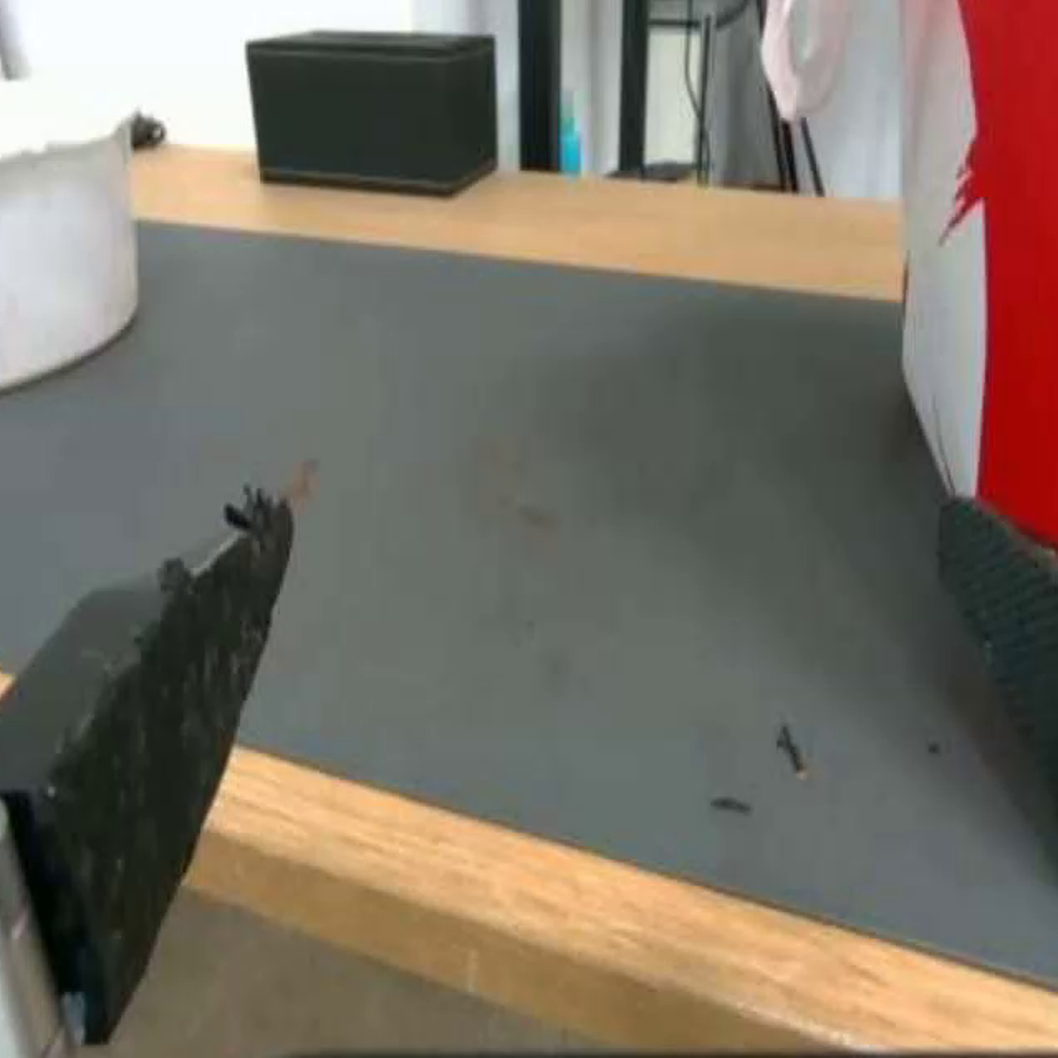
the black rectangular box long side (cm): 22.5
